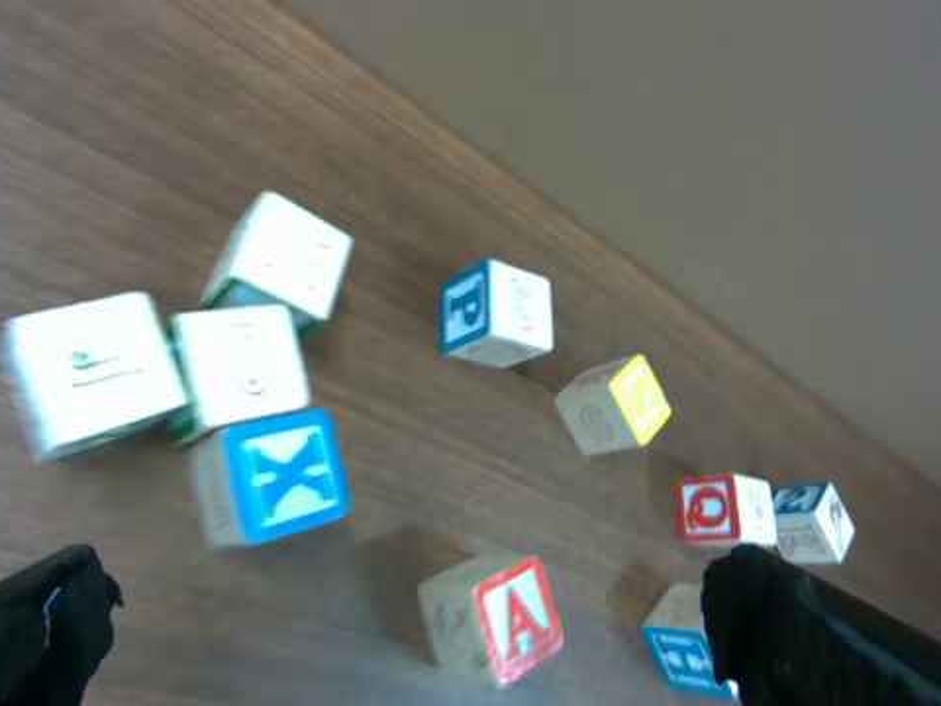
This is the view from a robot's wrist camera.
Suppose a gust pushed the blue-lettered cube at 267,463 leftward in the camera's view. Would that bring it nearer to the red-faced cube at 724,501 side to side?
no

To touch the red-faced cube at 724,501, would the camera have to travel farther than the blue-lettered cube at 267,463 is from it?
yes

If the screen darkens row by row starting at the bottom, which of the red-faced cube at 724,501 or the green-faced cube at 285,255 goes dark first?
the red-faced cube

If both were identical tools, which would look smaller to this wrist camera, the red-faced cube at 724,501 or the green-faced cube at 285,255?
the red-faced cube

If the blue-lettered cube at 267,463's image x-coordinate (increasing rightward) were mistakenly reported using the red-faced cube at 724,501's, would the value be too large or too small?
too large

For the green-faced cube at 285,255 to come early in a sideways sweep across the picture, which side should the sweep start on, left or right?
left

